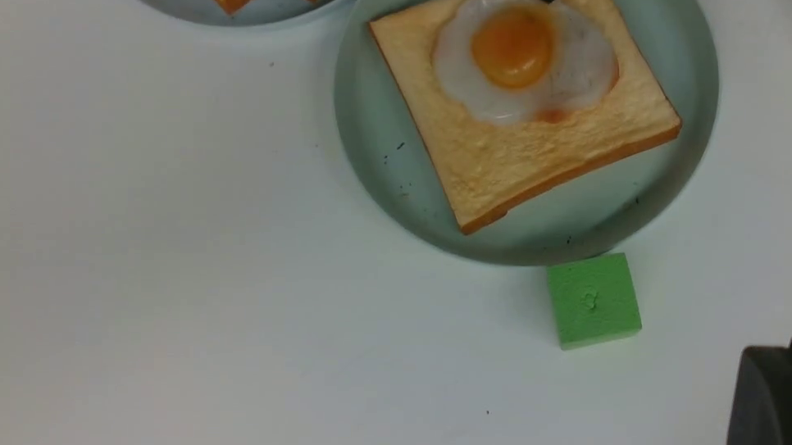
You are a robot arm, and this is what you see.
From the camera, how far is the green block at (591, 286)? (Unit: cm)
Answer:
Close to 31.0 cm.
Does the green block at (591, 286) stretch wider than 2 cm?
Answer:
Yes
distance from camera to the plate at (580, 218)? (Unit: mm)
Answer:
Its depth is about 351 mm.
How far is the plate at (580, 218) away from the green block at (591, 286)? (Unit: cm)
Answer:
approx 5.0 cm
